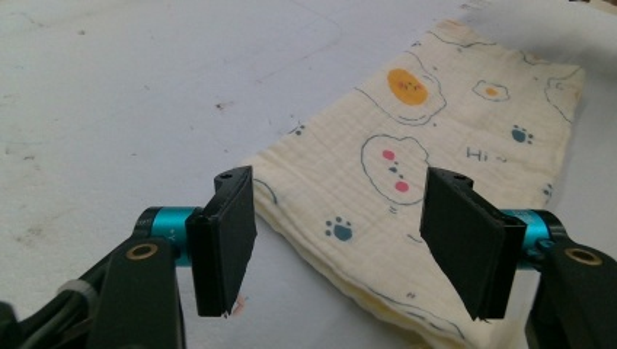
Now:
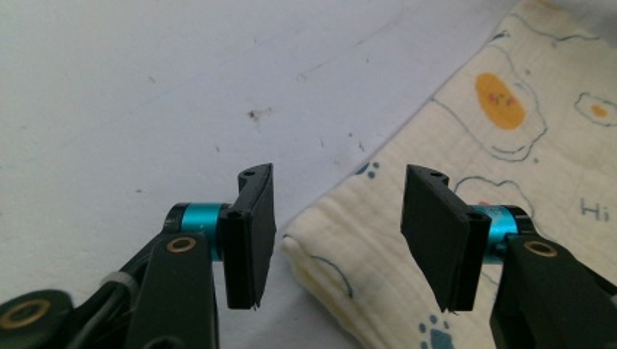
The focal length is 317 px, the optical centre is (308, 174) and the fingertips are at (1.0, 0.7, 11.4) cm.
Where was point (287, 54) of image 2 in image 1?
[248, 67]
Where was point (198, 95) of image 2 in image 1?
[180, 96]
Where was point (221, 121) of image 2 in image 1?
[196, 111]
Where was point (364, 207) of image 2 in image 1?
[292, 153]
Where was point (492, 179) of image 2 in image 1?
[396, 136]
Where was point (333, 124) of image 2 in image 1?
[280, 110]
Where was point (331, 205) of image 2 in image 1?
[268, 153]
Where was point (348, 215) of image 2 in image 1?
[280, 158]
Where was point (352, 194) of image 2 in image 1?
[284, 145]
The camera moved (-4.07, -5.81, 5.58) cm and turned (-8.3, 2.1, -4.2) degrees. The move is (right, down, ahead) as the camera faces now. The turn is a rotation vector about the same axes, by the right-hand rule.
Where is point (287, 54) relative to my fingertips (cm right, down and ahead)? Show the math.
In image 1: (248, 67)
Lens distortion: small
Without the rotation = (248, 67) rotated by (8.3, -2.1, 4.2) degrees = (242, 7)
Shift in y = 7 - 54 = -47 px
Pixels from centre = 7 - 174 = -167 px
Depth = (focal length * move down - pixels from centre * move ahead) / shift = (317 * (-5.81) - (-167) * 5.58) / (-47) = (-1841.77 - (-931.86)) / (-47) = -909.91 / (-47) = 19.4 cm
Right of the camera = (x - centre x) * depth / focal length = (287 - 308) * 19.4 / 317 = -1.3 cm
Down from the camera = (y - centre y) * depth / focal length = (54 - 174) * 19.4 / 317 = -7.3 cm
Offset = (right, down, depth) - fingertips = (-1.3, -7.3, 19.4) - (1.0, 0.7, 11.4) = (-2.3, -8.0, 8.0) cm
Between the fingers? no
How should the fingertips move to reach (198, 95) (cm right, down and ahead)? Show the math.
In image 1: (180, 96)
Lens distortion: small
Without the rotation = (180, 96) rotated by (8.3, -2.1, 4.2) degrees = (168, 33)
Shift in y = 33 - 95 = -62 px
Pixels from centre = 33 - 174 = -141 px
Depth = (focal length * move down - pixels from centre * move ahead) / shift = (317 * (-5.81) - (-141) * 5.58) / (-62) = (-1841.77 - (-786.78)) / (-62) = -1054.99 / (-62) = 17.0 cm
Right of the camera = (x - centre x) * depth / focal length = (198 - 308) * 17.0 / 317 = -5.9 cm
Down from the camera = (y - centre y) * depth / focal length = (95 - 174) * 17.0 / 317 = -4.2 cm
Offset = (right, down, depth) - fingertips = (-5.9, -4.2, 17.0) - (1.0, 0.7, 11.4) = (-6.9, -4.9, 5.6) cm
Between the fingers? no
